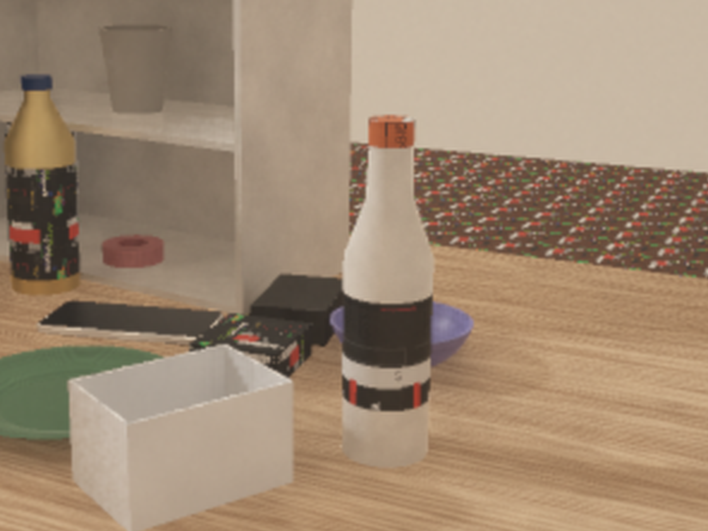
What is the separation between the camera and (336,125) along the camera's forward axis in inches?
45.29

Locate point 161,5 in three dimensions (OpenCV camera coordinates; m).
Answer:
(-0.219, -0.296, 1.268)

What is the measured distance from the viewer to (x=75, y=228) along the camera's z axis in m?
1.12

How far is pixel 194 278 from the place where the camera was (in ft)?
3.78

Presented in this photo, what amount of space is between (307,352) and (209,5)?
47.1 centimetres

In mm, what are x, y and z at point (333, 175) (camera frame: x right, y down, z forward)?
(-21, -92, 1162)

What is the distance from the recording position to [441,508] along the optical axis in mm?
718

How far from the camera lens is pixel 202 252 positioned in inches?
49.08

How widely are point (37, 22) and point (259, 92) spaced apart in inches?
19.17

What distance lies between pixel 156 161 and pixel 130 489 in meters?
0.71

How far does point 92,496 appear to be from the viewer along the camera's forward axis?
2.351ft

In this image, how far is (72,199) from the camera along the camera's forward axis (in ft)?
3.64

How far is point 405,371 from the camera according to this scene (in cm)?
75.3

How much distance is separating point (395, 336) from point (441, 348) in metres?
0.17
